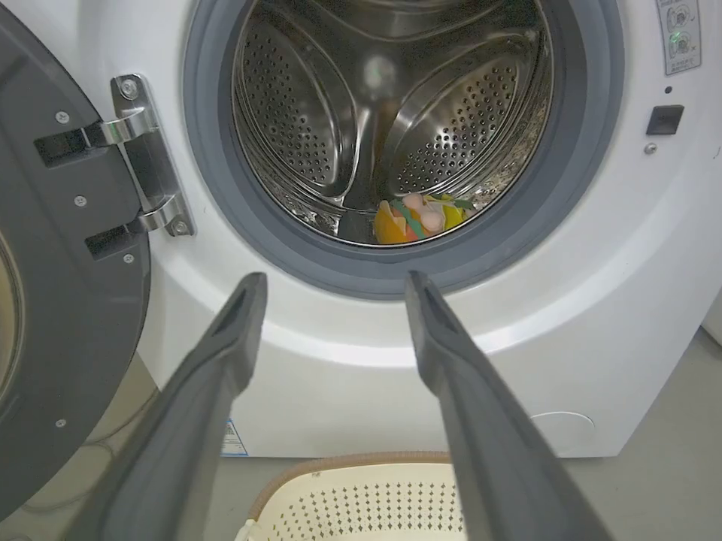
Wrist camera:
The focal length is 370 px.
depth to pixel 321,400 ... 46.2 centimeters
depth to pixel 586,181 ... 31.3 centimeters
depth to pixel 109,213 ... 26.7 centimeters
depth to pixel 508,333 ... 40.1 centimeters
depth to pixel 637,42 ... 25.4 centimeters
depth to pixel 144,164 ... 30.4 centimeters
